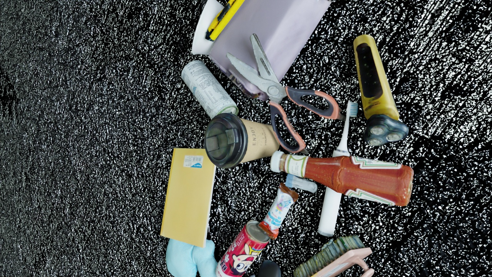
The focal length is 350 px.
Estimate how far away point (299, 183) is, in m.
0.60
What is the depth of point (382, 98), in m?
0.49
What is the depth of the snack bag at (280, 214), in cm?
64.5
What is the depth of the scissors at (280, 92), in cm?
57.9
